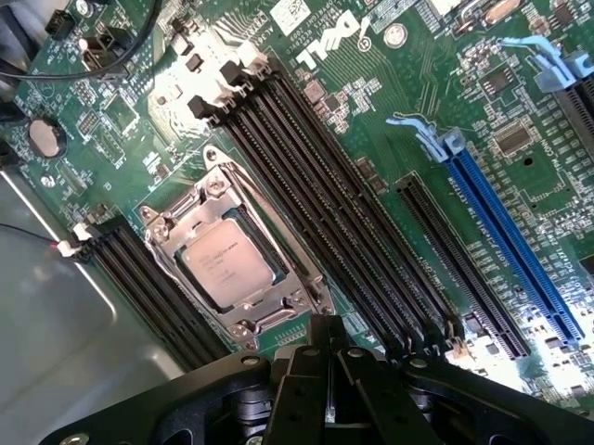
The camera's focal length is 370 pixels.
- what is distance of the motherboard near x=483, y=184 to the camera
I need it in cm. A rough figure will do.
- ~13 cm.
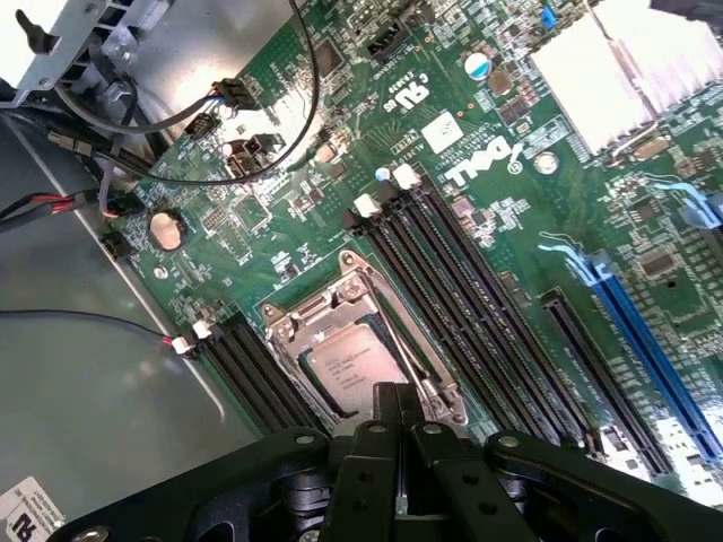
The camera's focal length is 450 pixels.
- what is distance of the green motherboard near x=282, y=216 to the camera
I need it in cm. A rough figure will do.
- ~22 cm.
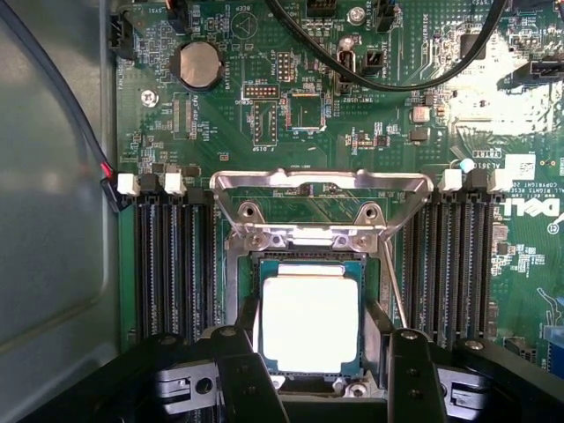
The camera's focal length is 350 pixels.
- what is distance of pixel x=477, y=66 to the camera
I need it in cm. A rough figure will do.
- ~15 cm.
